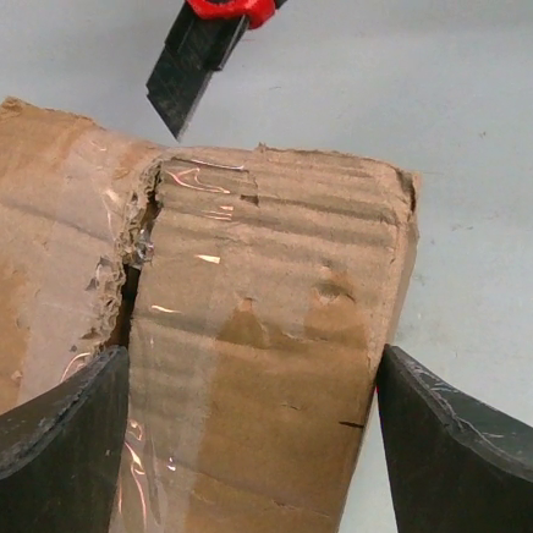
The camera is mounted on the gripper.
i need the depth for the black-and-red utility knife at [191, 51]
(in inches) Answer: 5.9
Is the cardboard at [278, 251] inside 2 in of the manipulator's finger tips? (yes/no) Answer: yes
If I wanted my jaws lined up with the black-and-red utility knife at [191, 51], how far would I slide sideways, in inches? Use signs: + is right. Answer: -0.7
